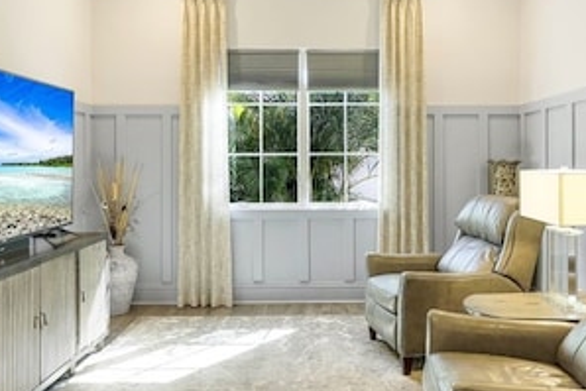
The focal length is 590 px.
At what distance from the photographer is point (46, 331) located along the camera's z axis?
10.8 ft

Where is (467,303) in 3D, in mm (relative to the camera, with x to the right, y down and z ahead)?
(910, 559, 3047)

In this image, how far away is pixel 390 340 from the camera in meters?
3.83

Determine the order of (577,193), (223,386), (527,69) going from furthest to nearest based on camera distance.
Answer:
(527,69) → (223,386) → (577,193)

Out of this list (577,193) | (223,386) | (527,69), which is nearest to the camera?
(577,193)

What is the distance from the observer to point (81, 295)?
3794mm

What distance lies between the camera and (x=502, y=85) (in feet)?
17.3

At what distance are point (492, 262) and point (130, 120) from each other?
11.1 feet

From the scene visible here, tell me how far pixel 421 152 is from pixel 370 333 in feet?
5.63

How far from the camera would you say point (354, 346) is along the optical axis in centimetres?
412

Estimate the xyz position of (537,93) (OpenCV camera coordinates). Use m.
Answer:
(2.07, -0.87, 4.86)

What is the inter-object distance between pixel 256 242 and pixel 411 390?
237 centimetres

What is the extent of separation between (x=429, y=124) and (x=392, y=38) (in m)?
0.85

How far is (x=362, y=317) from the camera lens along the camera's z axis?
488cm

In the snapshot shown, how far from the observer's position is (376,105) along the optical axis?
540cm

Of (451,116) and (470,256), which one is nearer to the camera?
(470,256)

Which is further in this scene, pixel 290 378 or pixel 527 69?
pixel 527 69

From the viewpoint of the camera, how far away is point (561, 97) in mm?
4354

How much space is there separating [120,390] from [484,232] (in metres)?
2.48

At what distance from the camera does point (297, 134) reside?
5.45 metres

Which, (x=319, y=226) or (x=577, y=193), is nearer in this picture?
(x=577, y=193)

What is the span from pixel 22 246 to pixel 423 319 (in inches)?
94.4

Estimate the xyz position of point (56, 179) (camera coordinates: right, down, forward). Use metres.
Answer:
(-1.49, -0.11, 3.78)
